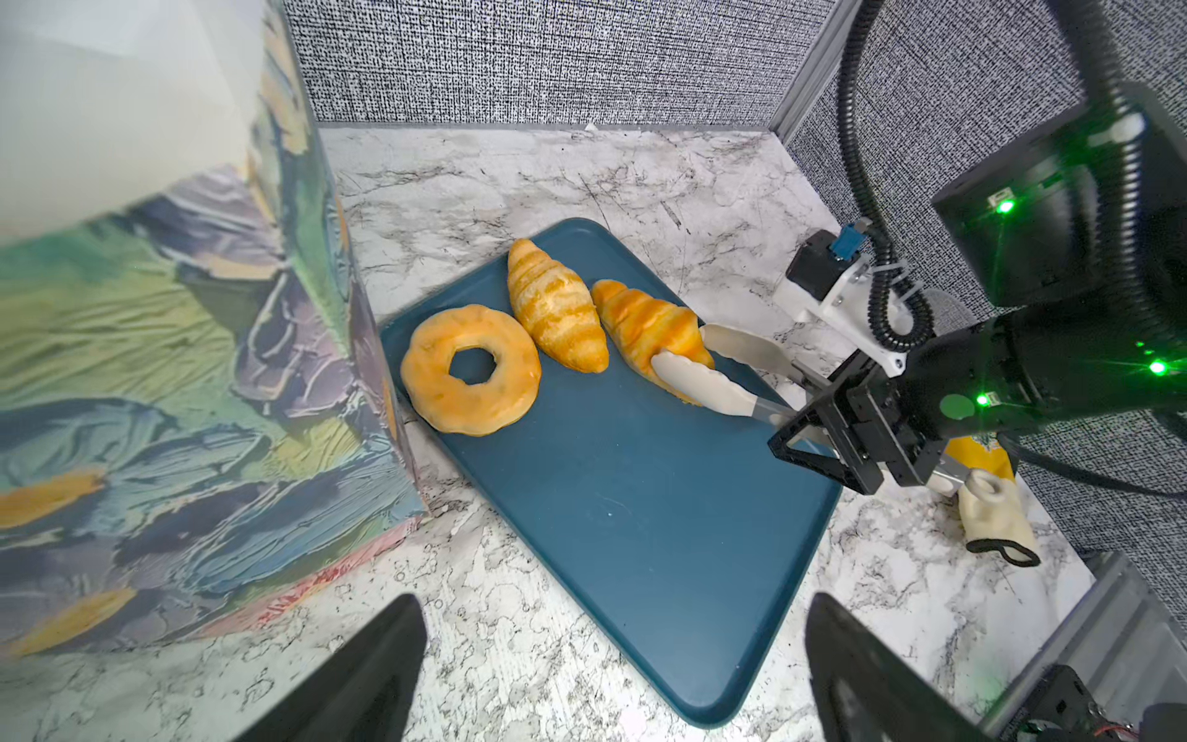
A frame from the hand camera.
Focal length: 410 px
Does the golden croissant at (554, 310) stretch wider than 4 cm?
yep
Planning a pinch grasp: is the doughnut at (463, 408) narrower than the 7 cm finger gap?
nope
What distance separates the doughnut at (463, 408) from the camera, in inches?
Somewhere near 12.0 in.
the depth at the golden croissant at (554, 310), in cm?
Looks like 34.9 cm.
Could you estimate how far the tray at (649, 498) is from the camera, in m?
Its depth is about 0.342 m.
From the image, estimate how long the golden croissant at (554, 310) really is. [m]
Somewhere around 0.136 m.
